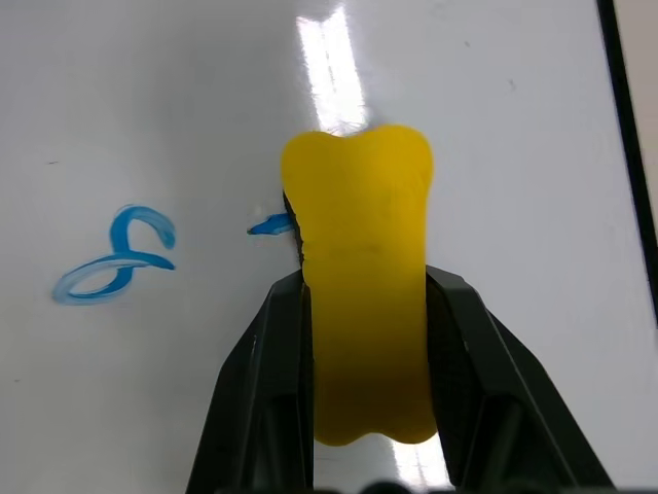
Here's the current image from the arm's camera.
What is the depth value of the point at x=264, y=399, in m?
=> Approximately 0.061 meters
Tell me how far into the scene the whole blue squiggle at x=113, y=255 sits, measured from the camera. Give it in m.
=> Approximately 0.105 meters
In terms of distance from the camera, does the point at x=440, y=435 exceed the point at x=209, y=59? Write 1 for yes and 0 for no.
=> 0
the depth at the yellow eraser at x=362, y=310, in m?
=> Approximately 0.083 meters
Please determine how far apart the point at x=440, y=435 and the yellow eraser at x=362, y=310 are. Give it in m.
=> Approximately 0.029 meters
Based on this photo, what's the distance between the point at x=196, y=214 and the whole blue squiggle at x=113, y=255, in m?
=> Approximately 0.024 meters
